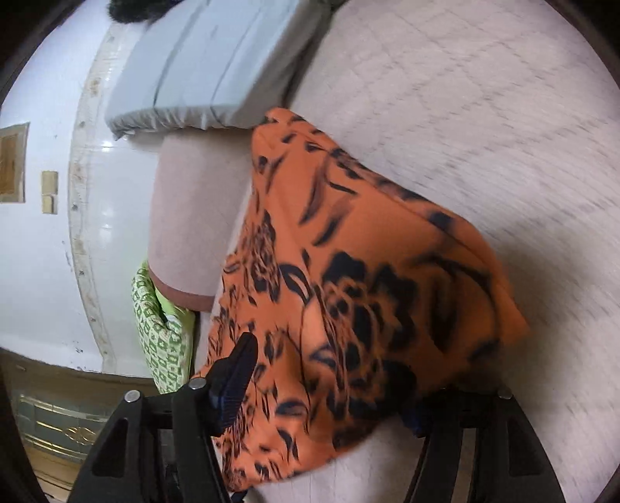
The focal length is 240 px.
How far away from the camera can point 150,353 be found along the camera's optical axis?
0.595 m

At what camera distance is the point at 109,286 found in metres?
0.724

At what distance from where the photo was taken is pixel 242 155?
14.84 inches

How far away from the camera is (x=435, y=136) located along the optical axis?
0.103 meters

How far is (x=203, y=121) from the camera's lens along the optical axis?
0.243m

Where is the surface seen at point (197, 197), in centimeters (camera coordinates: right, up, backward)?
(-22.5, 14.1, -40.9)

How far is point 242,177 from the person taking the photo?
0.404 metres

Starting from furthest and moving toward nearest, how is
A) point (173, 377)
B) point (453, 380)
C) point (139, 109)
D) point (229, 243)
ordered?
point (173, 377), point (229, 243), point (139, 109), point (453, 380)

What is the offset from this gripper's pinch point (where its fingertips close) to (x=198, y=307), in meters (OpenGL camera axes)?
(-0.305, -0.063, -0.444)

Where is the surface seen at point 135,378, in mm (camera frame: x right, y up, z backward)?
(-1030, -628, -981)

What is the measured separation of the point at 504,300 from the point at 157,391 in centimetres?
152.8

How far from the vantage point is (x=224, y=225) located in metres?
0.455

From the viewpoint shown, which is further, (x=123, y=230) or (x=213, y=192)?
(x=123, y=230)

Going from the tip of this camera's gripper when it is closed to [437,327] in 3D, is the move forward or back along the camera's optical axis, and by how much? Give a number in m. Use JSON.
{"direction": "back", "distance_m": 0.049}

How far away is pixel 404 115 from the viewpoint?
0.120m

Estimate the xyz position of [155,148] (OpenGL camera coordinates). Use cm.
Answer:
(-47.6, 36.6, -53.0)

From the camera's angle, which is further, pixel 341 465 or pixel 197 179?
pixel 197 179

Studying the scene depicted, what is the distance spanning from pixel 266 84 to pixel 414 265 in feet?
0.835

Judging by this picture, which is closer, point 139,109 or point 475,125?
point 475,125

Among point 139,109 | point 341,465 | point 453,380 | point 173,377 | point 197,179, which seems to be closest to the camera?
point 453,380

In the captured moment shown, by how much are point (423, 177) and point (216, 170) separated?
0.386 m

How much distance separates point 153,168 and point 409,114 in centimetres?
74.9

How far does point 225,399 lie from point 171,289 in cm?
57.3

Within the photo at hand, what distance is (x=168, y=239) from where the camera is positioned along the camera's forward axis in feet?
1.511

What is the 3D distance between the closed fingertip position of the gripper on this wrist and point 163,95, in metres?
0.370

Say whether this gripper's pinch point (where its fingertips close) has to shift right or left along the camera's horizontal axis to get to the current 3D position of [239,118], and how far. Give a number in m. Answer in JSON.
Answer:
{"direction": "left", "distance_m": 0.088}

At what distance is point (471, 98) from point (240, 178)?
0.399 m
